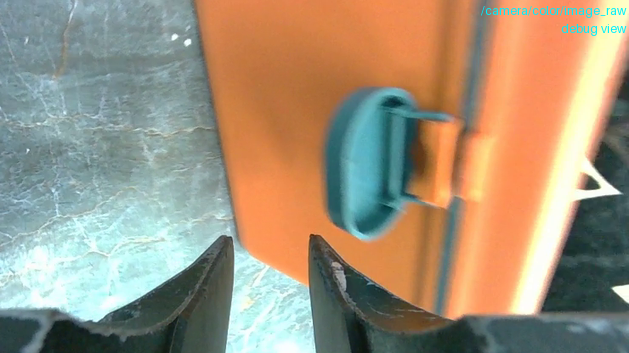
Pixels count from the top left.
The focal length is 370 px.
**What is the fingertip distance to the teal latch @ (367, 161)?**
About 0.055 m

